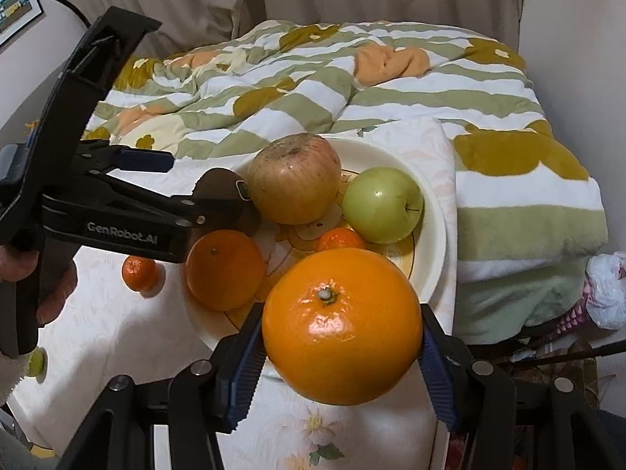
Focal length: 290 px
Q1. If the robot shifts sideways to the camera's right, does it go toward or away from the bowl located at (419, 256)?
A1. toward

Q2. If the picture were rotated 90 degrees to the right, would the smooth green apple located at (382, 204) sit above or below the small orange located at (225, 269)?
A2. below

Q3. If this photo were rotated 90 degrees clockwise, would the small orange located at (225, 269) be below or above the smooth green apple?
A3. above

